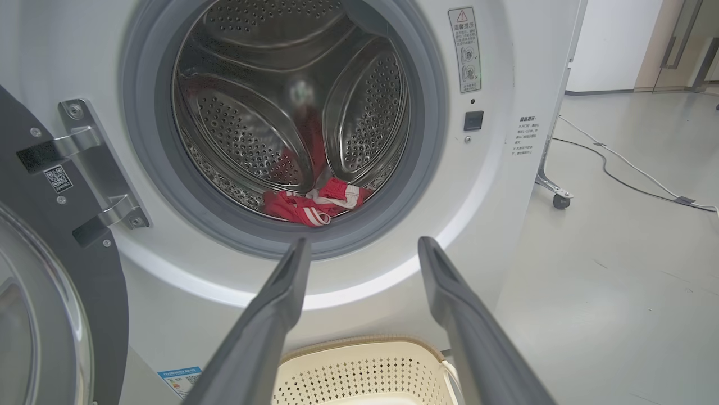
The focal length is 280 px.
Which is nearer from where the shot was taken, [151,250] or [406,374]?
[151,250]

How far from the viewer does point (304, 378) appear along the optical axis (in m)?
0.47

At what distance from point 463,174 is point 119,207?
39.2 centimetres

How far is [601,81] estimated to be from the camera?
232.7cm

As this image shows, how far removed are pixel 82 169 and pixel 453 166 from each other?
0.38m

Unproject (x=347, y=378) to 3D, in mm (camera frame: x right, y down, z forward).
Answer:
(-24, 289, 481)

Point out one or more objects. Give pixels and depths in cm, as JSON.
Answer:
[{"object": "port", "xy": [140, 140], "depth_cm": 27.2}]

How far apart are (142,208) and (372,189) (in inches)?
11.25

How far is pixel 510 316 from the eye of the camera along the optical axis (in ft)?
2.19

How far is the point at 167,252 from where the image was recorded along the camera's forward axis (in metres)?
0.34

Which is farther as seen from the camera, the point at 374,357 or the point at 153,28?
the point at 374,357

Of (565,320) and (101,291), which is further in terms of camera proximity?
(565,320)

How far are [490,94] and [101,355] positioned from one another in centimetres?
46.4

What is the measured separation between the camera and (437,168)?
1.117 feet

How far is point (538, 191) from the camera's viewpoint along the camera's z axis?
108.0cm

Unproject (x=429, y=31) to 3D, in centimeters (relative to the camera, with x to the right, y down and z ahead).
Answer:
(6.6, -17.6, 25.8)

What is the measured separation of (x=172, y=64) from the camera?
25.5 centimetres

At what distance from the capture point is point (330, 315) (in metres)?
0.43
